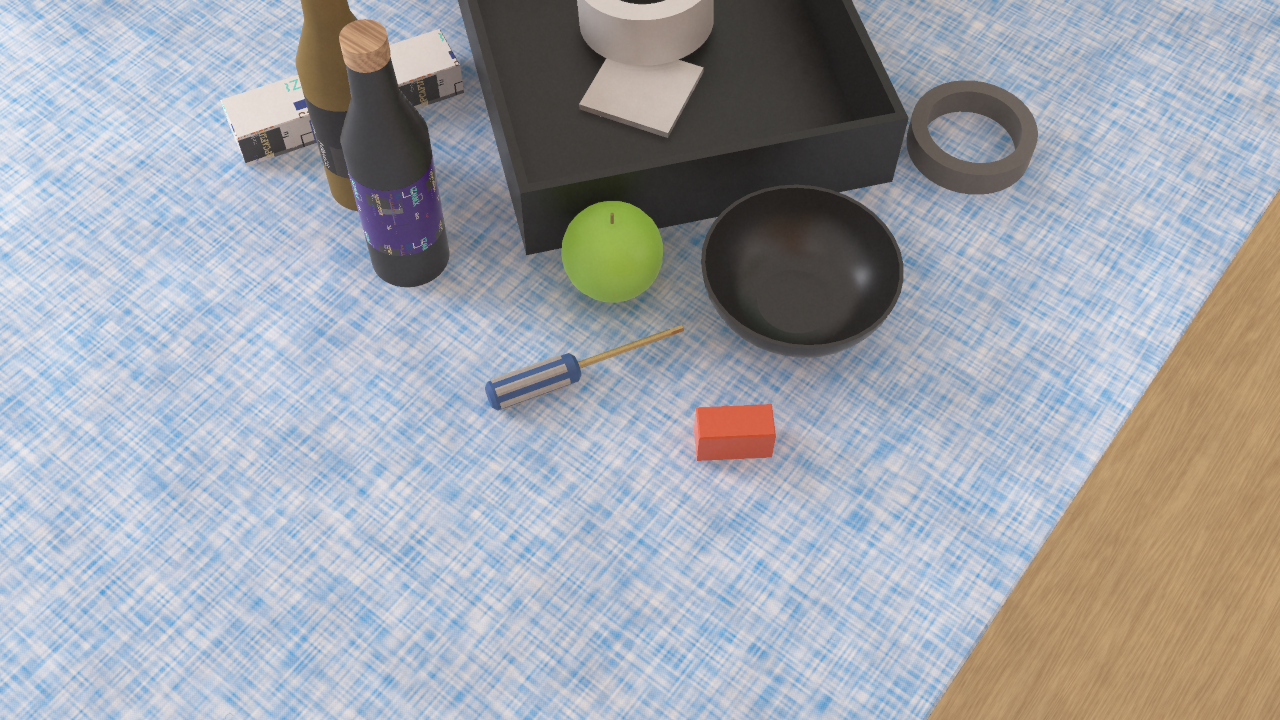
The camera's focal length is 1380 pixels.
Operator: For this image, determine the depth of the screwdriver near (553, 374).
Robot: 98.3 cm.
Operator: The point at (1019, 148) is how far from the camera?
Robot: 109.8 cm.
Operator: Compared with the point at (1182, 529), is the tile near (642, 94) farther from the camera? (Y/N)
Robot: N.
